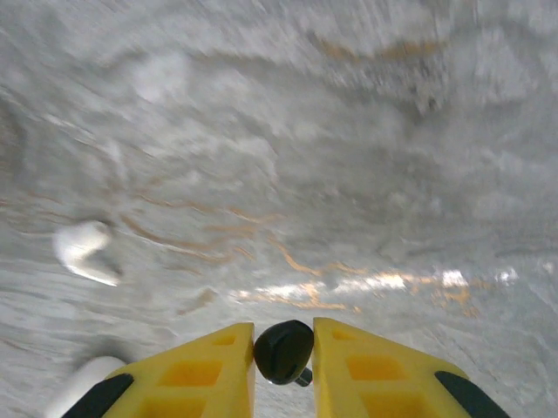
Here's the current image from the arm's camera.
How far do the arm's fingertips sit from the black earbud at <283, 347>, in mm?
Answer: 4
